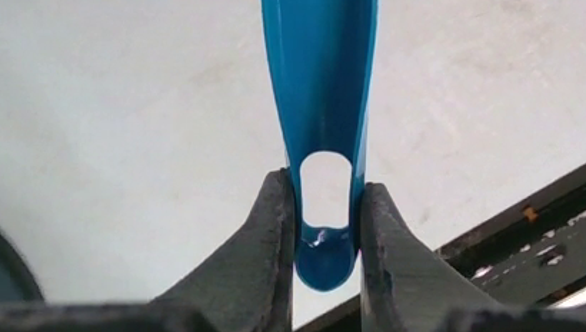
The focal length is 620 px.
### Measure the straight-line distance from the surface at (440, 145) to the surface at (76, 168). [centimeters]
Approx. 22 cm.

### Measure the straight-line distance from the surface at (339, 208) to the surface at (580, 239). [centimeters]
Approx. 30 cm.

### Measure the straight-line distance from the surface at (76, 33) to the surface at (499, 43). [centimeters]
Approx. 24 cm.

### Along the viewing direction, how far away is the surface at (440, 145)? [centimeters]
Approx. 36 cm.

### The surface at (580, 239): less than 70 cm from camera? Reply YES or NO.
YES.

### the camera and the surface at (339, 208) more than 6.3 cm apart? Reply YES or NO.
YES.

